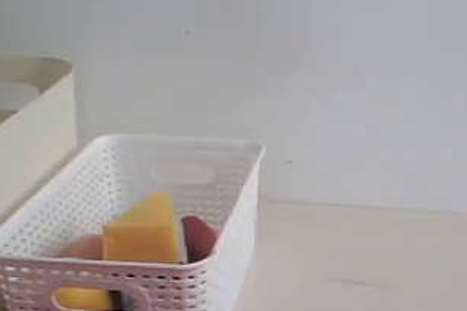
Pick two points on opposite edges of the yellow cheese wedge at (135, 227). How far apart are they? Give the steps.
Actual size ≈ 5.0 cm
Opposite edges: (104, 227), (181, 227)
Size in the image = 181 − 104 = 77 px
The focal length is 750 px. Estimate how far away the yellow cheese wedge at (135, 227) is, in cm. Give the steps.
Depth = focal length × actual size / size in the image = 750 × 5.0 / 77 = 48.7 cm
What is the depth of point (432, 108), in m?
0.680
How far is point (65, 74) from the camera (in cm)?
64.6
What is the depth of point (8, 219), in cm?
50.4
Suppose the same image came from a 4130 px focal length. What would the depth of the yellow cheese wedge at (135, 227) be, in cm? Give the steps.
Depth = focal length × actual size / size in the image = 4130 × 5.0 / 77 = 268.2 cm
